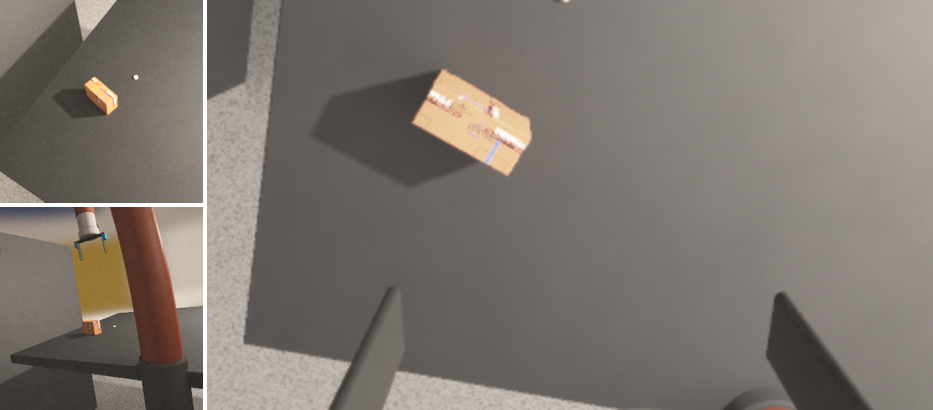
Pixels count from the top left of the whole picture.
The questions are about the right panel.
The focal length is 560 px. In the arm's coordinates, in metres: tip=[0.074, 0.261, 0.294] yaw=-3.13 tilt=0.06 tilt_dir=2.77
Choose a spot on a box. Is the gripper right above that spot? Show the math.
Box: pixel (474, 122)
Where the gripper would land: (538, 85)
Gap right in the image ≈ -0.048 m
Gap up in the image ≈ -0.014 m
Image right, in the arm's axes = (cos(yaw), sin(yaw)) = (cos(-3.13), sin(-3.13)) = (-1.000, -0.012)
Image up, in the arm's axes = (-sin(yaw), cos(yaw)) = (0.012, -1.000)
Move = gap right × image right + gap up × image up = -0.048 × (-1.000, -0.012) + (-0.014) × (0.012, -1.000) = (0.048, 0.015) m
Goal = tip + move = (0.074, 0.261) + (0.048, 0.015) = (0.122, 0.276) m
Distance to move = √(0.048² + 0.015²) = 0.050 m
Lined up (within 0.02 m)? 0.050 ≥ 0.02, so no
